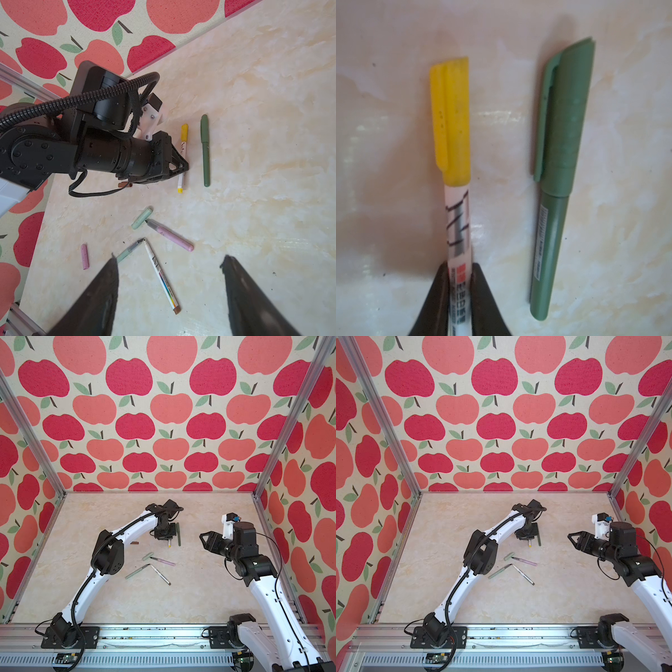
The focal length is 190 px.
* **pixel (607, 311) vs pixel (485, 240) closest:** Pixel (485, 240).
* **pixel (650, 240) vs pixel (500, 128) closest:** Pixel (500, 128).
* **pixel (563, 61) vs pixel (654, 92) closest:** Pixel (563, 61).
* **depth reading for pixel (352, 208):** 6.4 centimetres.
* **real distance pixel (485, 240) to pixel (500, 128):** 5.4 centimetres.
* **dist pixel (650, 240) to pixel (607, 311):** 6.0 centimetres.
